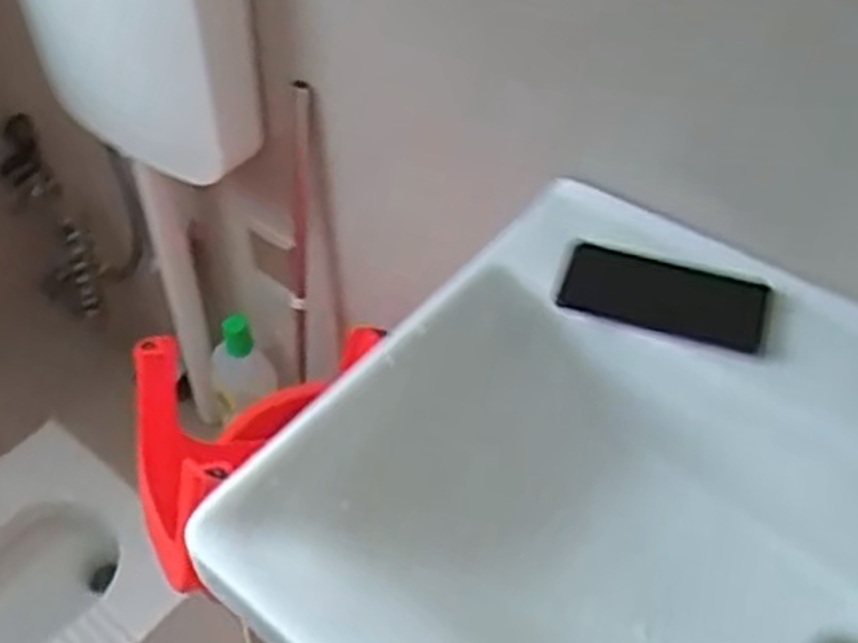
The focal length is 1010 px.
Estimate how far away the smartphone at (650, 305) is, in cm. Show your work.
Edges: (564, 274), (767, 322)
Real span across the view ≈ 17.3 cm
Apparent span = √((767 - 564)² + (322 - 274)²) = 209 px
Depth = focal length × real span / apparent span = 1010 × 17.3 / 209 = 83.6 cm
